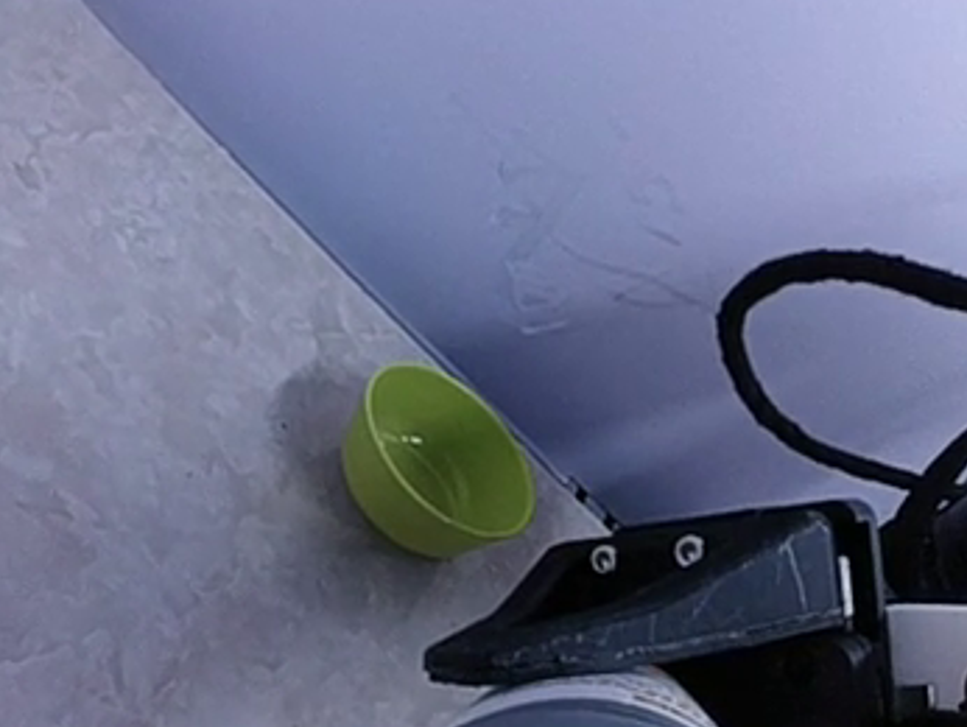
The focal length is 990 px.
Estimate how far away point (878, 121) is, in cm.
62.4
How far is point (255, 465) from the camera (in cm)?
47.6
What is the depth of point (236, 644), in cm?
39.7
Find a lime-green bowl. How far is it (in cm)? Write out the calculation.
Location: (426, 415)
Edges: (364, 399), (502, 537)
Size in the image = sqrt((502 - 364)^2 + (537 - 399)^2) = 195 px
Actual size: about 10.5 cm
Depth = focal length * actual size / size in the image = 990 * 10.5 / 195 = 53.3 cm
